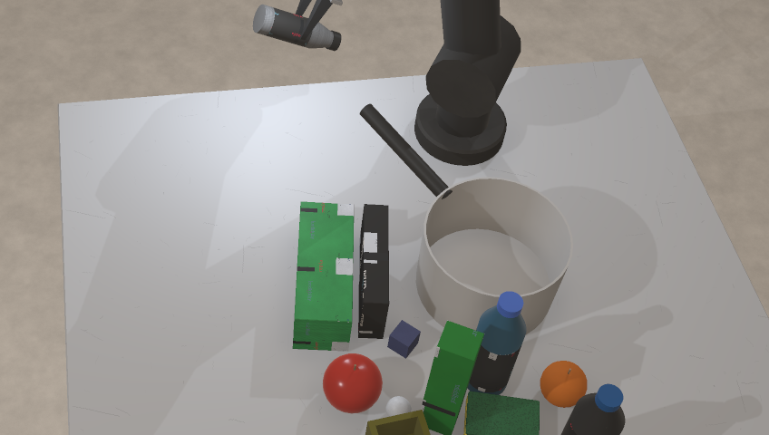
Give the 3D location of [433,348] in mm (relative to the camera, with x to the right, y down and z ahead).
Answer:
(65, 176, 1457)

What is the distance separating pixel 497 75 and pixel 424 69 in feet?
4.752

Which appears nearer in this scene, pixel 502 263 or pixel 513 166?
pixel 502 263

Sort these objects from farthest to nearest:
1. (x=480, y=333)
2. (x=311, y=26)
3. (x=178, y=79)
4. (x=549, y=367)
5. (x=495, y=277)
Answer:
(x=178, y=79)
(x=311, y=26)
(x=495, y=277)
(x=549, y=367)
(x=480, y=333)

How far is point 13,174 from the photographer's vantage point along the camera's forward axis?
260.9cm

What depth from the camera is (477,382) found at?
4.581ft

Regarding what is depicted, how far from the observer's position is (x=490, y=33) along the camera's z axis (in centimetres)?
150.6

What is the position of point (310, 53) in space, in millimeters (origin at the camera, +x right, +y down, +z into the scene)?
(-201, -446, 2960)

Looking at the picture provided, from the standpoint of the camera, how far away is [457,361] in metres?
1.241

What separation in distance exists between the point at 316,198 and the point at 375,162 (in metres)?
0.117

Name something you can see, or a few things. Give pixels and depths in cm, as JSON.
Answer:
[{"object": "bottle", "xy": [293, 29], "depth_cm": 164.9}, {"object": "ball", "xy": [397, 406], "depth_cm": 136.3}]

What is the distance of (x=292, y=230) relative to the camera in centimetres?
155.5

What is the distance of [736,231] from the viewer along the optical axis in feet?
8.909

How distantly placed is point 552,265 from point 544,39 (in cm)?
168.0

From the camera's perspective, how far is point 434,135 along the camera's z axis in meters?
1.648

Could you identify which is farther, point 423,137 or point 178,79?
point 178,79

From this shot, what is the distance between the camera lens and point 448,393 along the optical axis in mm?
1300

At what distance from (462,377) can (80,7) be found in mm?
2100
